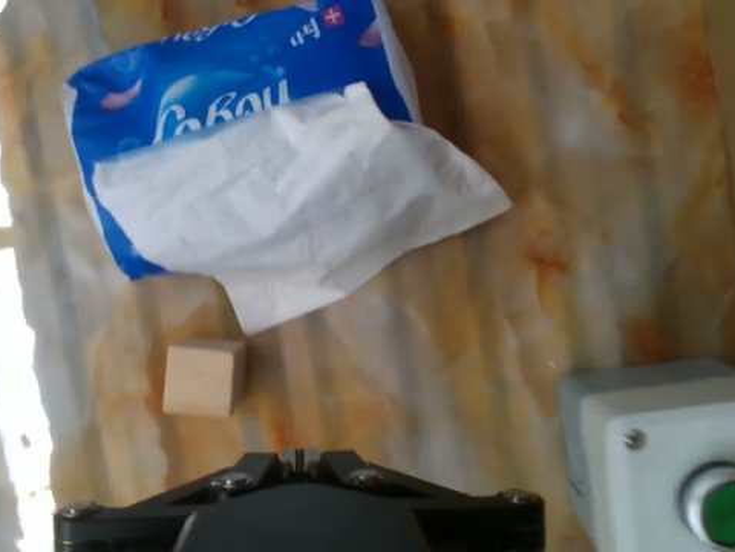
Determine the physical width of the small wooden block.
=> 36 millimetres
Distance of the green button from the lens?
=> 238 millimetres
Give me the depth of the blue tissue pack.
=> 279 millimetres
